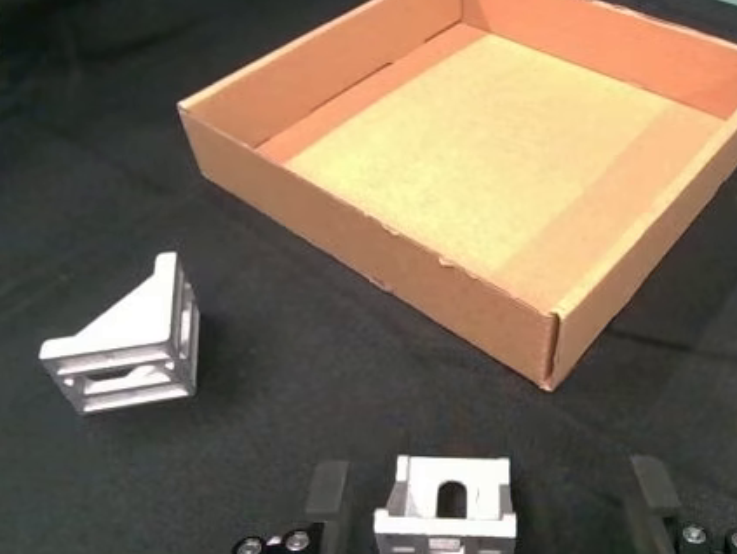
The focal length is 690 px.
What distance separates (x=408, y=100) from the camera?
36.5cm

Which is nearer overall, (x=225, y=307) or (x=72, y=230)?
(x=225, y=307)

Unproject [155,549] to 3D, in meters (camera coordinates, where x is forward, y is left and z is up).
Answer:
(0.213, 0.062, -0.080)

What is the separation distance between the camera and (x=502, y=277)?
27.1 cm

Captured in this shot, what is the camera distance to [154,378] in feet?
0.778

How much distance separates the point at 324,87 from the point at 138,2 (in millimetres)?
191

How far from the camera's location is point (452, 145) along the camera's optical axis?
33.4cm

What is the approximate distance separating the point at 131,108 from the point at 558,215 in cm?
23.6

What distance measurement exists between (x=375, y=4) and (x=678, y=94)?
16.8cm

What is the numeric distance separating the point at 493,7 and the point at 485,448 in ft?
0.913

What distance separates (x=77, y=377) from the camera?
0.232 m

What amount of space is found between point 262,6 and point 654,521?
413mm

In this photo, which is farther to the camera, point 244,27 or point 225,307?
point 244,27

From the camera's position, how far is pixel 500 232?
0.289 m

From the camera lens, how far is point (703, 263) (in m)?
0.269

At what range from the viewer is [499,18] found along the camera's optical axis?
396mm

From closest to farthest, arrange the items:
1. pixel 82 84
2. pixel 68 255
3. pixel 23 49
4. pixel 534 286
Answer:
pixel 534 286 → pixel 68 255 → pixel 82 84 → pixel 23 49

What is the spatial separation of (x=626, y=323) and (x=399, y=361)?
87 millimetres

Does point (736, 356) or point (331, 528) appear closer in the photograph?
point (331, 528)

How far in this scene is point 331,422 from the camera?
236 millimetres

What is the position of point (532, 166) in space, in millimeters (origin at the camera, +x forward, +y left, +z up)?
(318, -78, 53)

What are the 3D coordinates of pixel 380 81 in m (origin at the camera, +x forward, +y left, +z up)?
(0.379, -0.007, 0.109)

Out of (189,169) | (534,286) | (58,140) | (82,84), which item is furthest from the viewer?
(82,84)
